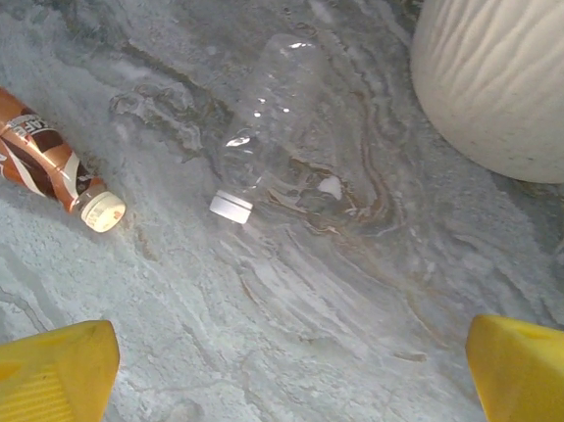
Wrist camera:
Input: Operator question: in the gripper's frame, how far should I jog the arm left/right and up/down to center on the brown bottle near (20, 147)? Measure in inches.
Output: left 8.4 in, down 0.9 in
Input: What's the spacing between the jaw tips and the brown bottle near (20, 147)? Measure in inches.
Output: 12.0 in
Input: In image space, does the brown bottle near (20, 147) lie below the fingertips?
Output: no
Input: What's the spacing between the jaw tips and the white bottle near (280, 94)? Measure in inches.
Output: 11.5 in
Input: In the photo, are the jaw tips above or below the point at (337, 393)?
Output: above
